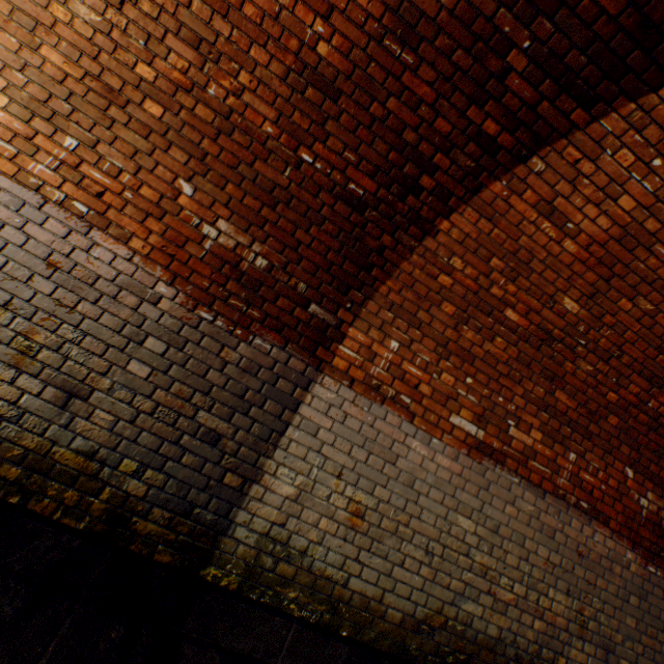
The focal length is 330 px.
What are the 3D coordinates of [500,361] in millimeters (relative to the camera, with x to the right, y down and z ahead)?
(1587, 278, 3125)

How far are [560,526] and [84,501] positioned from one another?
12.9 ft

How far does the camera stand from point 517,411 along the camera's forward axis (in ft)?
10.3

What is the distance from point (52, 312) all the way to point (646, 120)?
167 inches

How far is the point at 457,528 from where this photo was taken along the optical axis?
2801mm

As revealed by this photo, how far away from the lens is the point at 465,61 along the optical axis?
2342mm

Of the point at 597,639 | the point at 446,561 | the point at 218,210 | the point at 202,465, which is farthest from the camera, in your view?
the point at 597,639

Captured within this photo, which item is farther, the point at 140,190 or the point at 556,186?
the point at 556,186

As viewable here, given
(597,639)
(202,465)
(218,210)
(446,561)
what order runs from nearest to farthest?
(202,465) → (218,210) → (446,561) → (597,639)

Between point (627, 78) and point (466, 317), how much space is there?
1.91m

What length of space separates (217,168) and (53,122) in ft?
3.59

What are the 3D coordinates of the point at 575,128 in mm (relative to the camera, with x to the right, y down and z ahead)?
(1792, -1502, 2445)

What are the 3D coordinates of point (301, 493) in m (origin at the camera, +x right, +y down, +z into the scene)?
(-0.23, 1.19, 2.45)

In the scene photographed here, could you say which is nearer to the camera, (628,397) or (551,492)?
(551,492)

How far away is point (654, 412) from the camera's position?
3477 millimetres

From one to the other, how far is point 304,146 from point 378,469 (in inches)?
104

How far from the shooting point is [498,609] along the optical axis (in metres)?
2.80

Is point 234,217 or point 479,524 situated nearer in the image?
point 234,217

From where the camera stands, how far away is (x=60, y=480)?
202cm

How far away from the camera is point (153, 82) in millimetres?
2430

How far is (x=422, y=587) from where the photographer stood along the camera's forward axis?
2621mm

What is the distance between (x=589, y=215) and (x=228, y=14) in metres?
3.17

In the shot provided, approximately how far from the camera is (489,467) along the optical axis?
299cm
